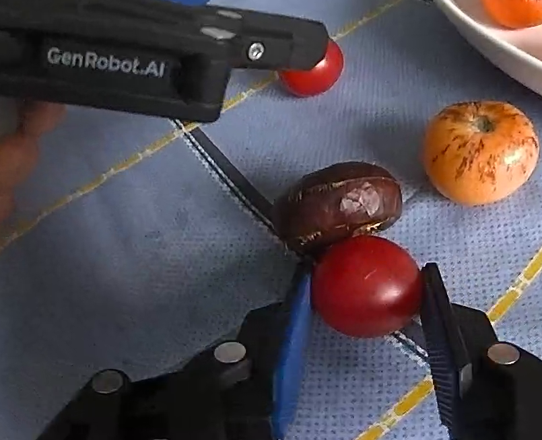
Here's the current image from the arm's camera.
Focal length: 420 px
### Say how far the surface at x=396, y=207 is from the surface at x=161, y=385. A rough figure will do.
about 3 inches

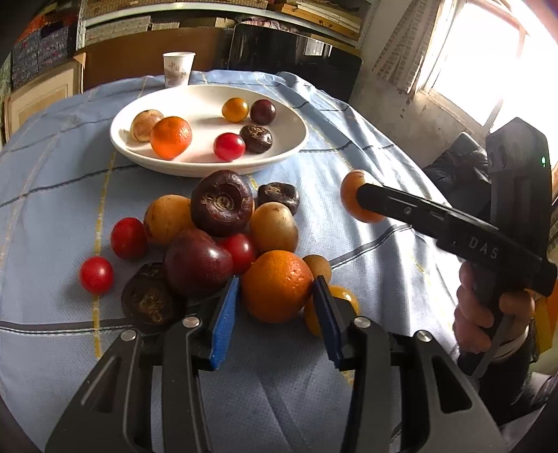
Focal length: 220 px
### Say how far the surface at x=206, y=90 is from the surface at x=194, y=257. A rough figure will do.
about 13 inches

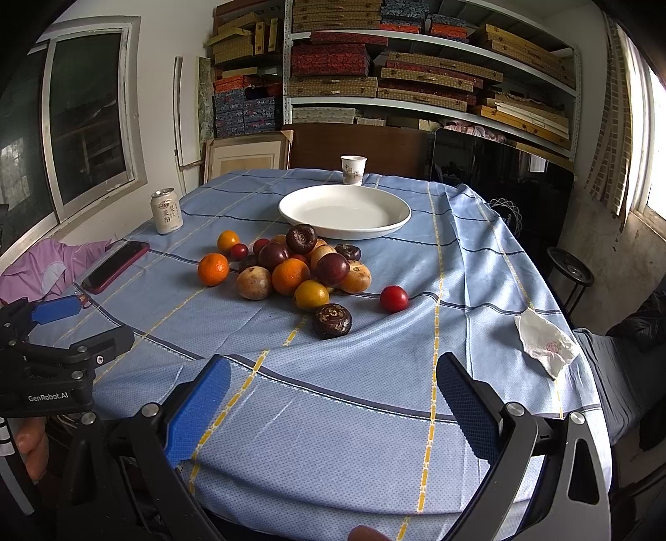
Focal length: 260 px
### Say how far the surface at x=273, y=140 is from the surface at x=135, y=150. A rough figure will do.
about 35 inches

